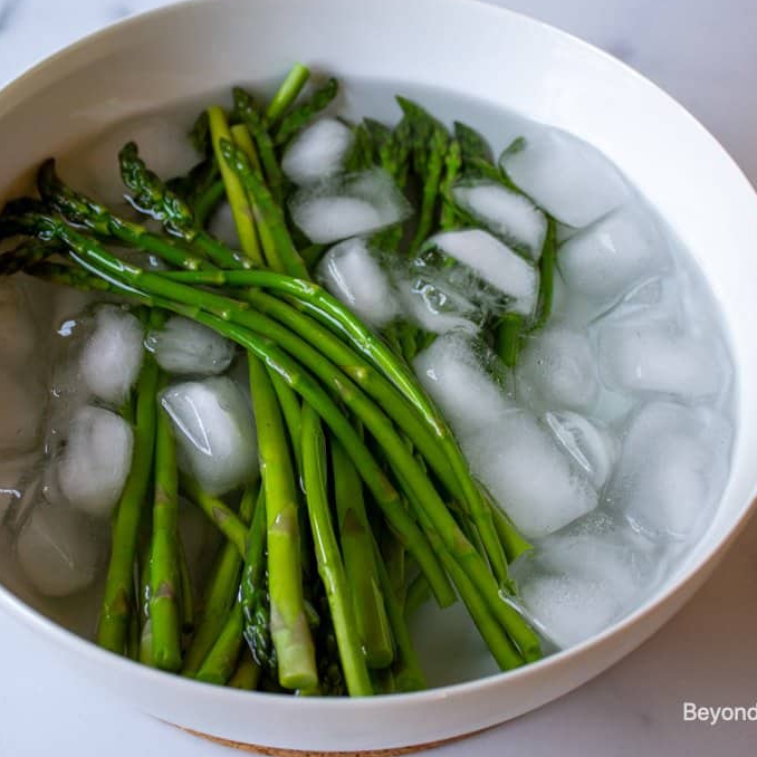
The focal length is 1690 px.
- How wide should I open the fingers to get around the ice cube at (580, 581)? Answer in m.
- Close to 0.032 m.
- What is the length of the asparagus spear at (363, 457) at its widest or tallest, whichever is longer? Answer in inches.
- Maybe 7.6 in.
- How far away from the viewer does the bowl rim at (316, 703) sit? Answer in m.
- It's 0.424 m away.
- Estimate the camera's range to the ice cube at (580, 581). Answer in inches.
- The ice cube at (580, 581) sits about 19.7 in away.
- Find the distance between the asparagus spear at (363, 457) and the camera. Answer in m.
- Looks like 0.527 m.
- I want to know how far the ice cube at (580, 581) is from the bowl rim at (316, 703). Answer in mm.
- approx 112 mm
